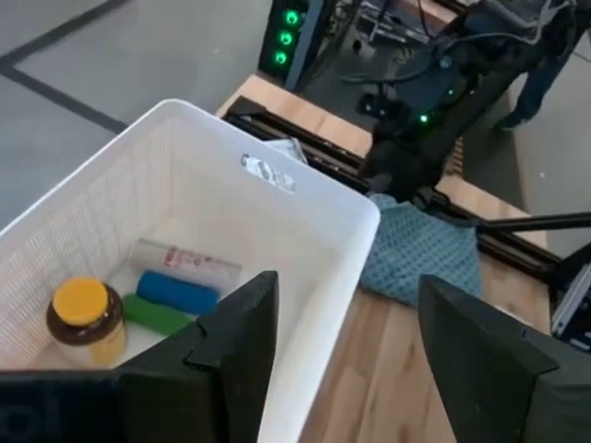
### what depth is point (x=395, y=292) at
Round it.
Around 0.65 m.

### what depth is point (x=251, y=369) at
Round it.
Around 0.08 m.

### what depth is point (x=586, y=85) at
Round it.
Around 3.52 m.

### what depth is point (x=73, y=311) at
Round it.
Around 0.41 m.

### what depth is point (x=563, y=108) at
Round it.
Around 3.10 m.

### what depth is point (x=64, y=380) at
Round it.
Around 0.04 m.

